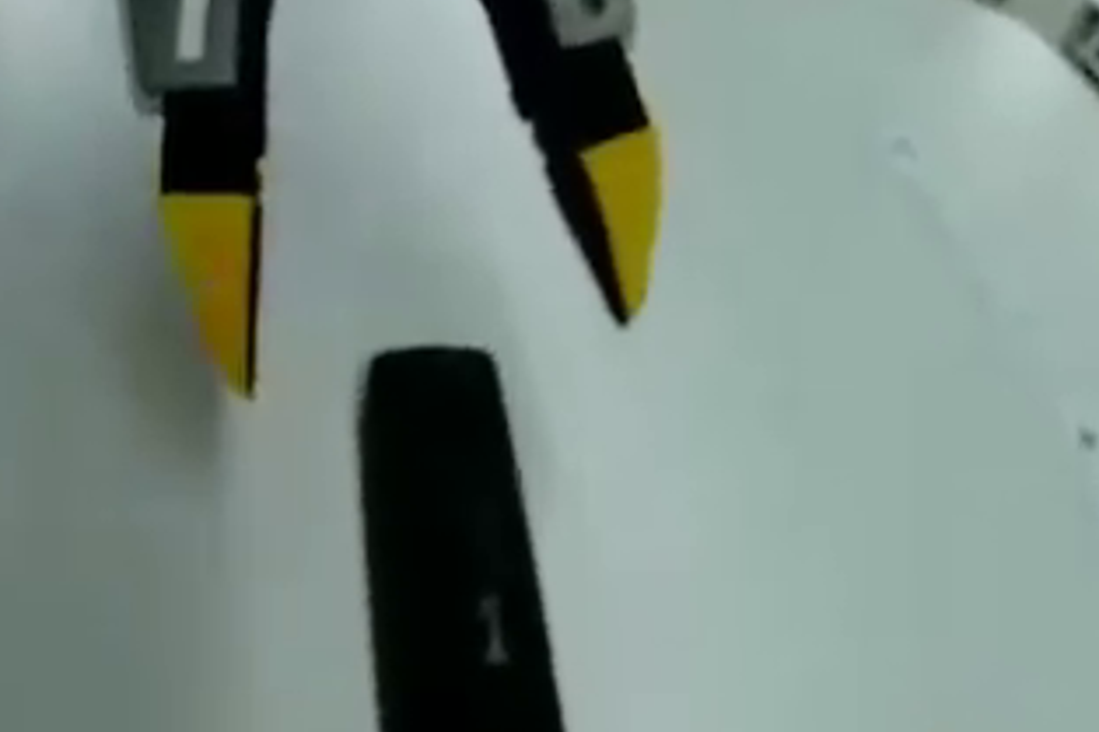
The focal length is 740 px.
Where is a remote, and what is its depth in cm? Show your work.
Pixel: (467, 632)
Edge pixels: (373, 654), (547, 629)
Span in the image = sqrt((547 - 373)**2 + (654 - 629)**2) = 176 px
Physical span ~ 4.0 cm
Depth = focal length * physical span / span in the image = 740 * 4.0 / 176 = 16.8 cm
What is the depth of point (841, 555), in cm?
20.0
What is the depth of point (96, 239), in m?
0.234
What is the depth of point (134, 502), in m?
0.185
